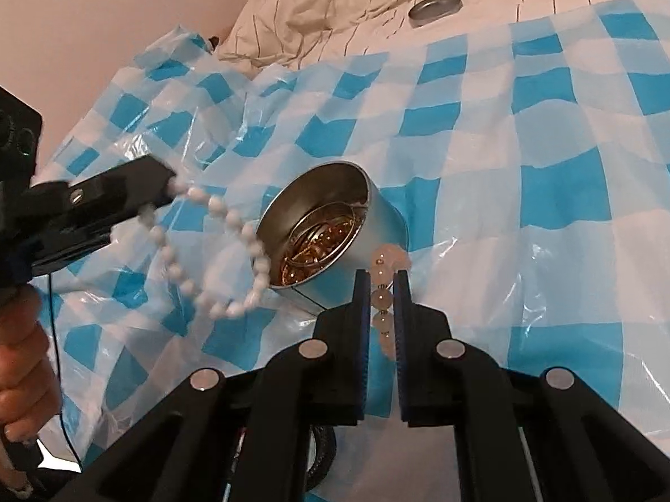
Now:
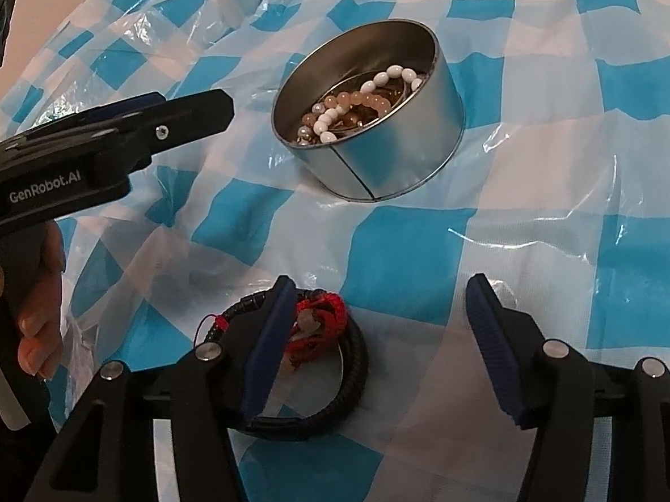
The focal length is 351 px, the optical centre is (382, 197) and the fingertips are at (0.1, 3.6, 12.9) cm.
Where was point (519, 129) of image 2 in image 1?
[452, 248]
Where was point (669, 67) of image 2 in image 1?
[591, 162]
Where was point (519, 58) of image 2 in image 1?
[453, 177]
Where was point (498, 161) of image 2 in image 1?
[431, 284]
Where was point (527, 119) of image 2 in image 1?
[459, 236]
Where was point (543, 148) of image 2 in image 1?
[468, 268]
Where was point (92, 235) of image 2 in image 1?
[117, 341]
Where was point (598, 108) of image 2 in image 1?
[516, 225]
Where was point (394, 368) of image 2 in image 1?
[352, 447]
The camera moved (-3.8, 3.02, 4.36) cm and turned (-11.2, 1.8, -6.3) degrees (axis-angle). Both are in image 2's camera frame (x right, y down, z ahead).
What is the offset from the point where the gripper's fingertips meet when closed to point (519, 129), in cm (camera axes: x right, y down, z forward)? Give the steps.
Same point in image 1: (452, 248)
Lens distortion: too large to triangulate
Estimated depth ≈ 16.5 cm
Right of the camera ≈ 7.0 cm
Down from the camera ≈ -3.4 cm
From the fingertips = (right, down, depth) − fingertips = (7.0, -3.4, 16.5) − (0.1, 3.6, 12.9) = (6.9, -7.0, 3.6) cm
Would the fingertips close on that exact spot? no
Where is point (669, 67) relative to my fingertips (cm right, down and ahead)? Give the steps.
Same point in image 1: (591, 162)
Lens distortion: too large to triangulate
Estimated depth ≈ 13.9 cm
Right of the camera ≈ 16.4 cm
Down from the camera ≈ -7.4 cm
From the fingertips = (right, down, depth) − fingertips = (16.4, -7.4, 13.9) − (0.1, 3.6, 12.9) = (16.3, -11.0, 1.0) cm
Would the fingertips close on that exact spot? no
